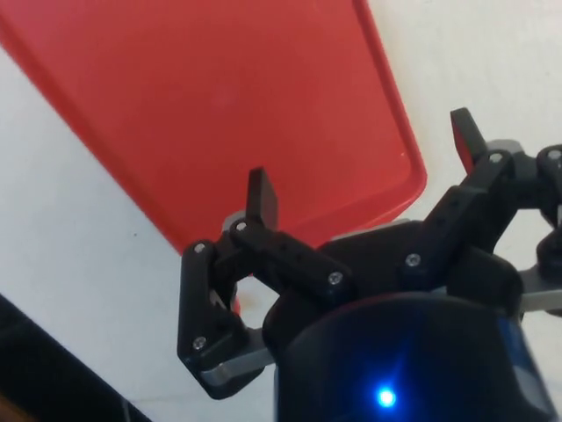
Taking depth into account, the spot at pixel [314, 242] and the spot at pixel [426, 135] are 150 millimeters apart.
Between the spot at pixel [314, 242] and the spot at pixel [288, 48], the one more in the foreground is the spot at pixel [288, 48].
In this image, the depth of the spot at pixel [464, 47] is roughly 440 millimeters.
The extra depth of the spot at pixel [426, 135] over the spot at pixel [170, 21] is 82 millimeters.
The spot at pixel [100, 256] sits 566 millimeters from the camera.
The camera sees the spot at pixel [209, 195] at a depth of 522 millimeters.
